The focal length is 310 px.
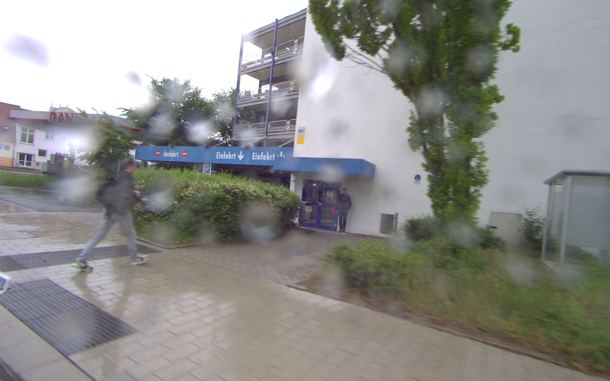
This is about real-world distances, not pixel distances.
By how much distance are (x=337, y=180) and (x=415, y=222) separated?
3.99 meters

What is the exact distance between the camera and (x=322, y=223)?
16.8 meters

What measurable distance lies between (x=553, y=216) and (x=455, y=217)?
6.32 metres

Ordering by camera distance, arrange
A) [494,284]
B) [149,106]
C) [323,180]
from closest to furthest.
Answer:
[494,284] → [323,180] → [149,106]

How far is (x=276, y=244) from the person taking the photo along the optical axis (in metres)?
8.34

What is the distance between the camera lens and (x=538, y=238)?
407 inches

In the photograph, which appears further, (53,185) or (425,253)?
(53,185)

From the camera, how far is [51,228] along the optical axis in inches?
283

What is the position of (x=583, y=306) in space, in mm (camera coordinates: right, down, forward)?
(4094, 1527, 4627)

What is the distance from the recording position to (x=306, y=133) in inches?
587

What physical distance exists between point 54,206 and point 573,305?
14016 mm

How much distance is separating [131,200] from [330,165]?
8583mm

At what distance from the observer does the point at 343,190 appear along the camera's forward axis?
43.3ft

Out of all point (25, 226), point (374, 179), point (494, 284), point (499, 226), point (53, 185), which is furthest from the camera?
point (53, 185)

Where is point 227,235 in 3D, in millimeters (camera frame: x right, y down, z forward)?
(-2060, 919, 8212)

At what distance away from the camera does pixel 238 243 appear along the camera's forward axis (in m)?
7.81

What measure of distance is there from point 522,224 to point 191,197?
10.3m

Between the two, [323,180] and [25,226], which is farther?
[323,180]

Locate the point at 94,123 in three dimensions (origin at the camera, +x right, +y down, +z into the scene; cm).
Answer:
(-1525, -525, 2252)

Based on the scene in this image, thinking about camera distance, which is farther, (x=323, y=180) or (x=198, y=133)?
(x=198, y=133)

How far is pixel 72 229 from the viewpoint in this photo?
7273 millimetres

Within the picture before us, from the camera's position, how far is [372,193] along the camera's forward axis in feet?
43.3

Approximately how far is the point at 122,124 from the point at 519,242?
2917 centimetres
